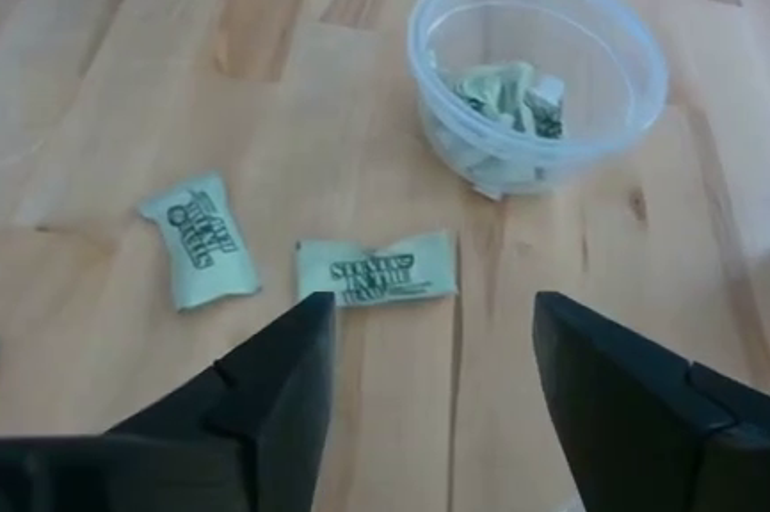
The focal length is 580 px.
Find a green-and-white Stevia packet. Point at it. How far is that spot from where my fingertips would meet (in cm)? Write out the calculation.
Where the fingertips would meet: pixel (449, 323), depth ≈ 10.9 cm
Green-and-white Stevia packet: pixel (212, 265), depth ≈ 21.3 cm
Ahead = object depth - fingertip depth = 21.3 - 10.9 = 10.4 cm
Right of the fingertips ≈ -7.7 cm
Down from the fingertips ≈ -0.3 cm
Straight-line distance = √(ahead² + right² + down²) = √(10.4² + (-7.7)² + (-0.3)²) = 12.9 cm
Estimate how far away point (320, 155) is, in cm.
25.5
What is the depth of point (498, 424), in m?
0.205
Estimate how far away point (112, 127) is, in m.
0.248
